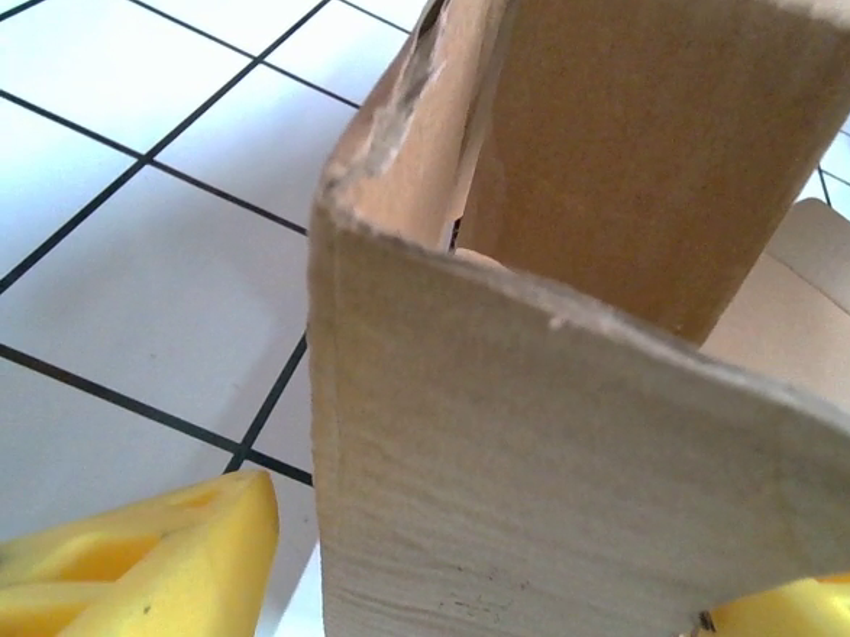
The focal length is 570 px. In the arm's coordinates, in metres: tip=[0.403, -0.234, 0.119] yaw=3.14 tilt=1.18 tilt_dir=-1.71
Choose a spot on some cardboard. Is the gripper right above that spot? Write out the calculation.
Cardboard: pixel (539, 463)
Spot straight below the gripper: (352, 623)
Offset right in the picture ≈ -0.006 m, ignoring height (the point only appears right of the landing spot because of the viewpoint)
Offset up in the picture ≈ -0.010 m, ignoring height (the point only appears above the landing spot because of the viewpoint)
Picture right, in the arm's axes = (cos(yaw), sin(yaw)) = (cos(3.14), sin(3.14)) = (-1.000, 0.002)
Picture up, in the arm's axes = (-sin(yaw), cos(yaw)) = (-0.002, -1.000)
Move = offset right × picture right + offset up × picture up = -0.006 × (-1.000, 0.002) + (-0.010) × (-0.002, -1.000) = (0.006, 0.010) m
Target = tip + move = (0.403, -0.234) + (0.006, 0.010) = (0.409, -0.224) m
Distance to move = √(0.006² + 0.010²) = 0.012 m
Lined up (within 0.02 m)? 0.012 < 0.02, so yes
